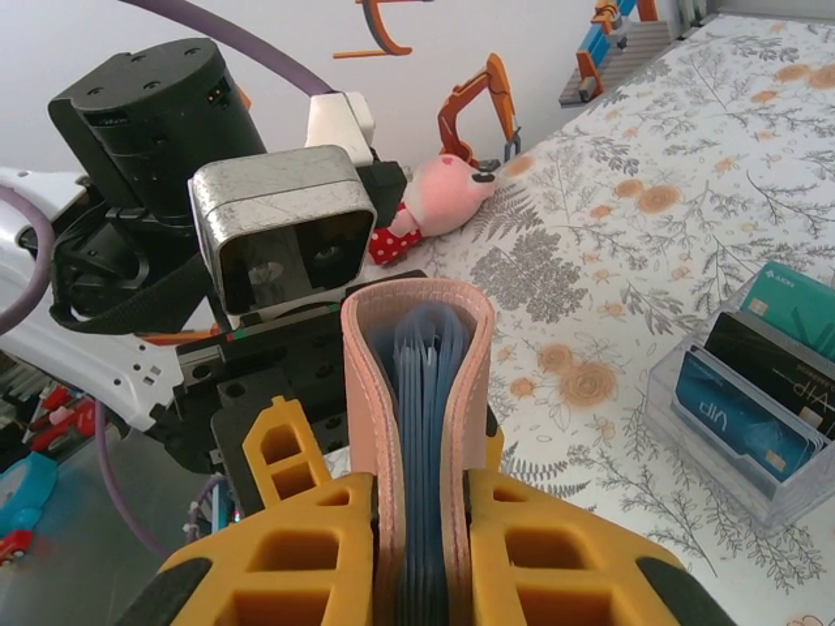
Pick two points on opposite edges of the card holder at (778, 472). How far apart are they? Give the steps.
Physical size ≈ 12.5 cm
Edge pixels: (692, 333), (783, 527)
Size in pixels = √((783 - 692)² + (527 - 333)²) = 214 px
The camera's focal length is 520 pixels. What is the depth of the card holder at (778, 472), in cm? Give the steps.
Distance from the camera = focal length × physical size / size in pixels = 520 × 12.5 / 214 = 30.4 cm
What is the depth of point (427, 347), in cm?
10.6
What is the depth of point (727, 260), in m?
0.427
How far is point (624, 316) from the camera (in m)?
0.444
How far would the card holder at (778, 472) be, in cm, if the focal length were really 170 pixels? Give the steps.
Distance from the camera = focal length × physical size / size in pixels = 170 × 12.5 / 214 = 9.9 cm
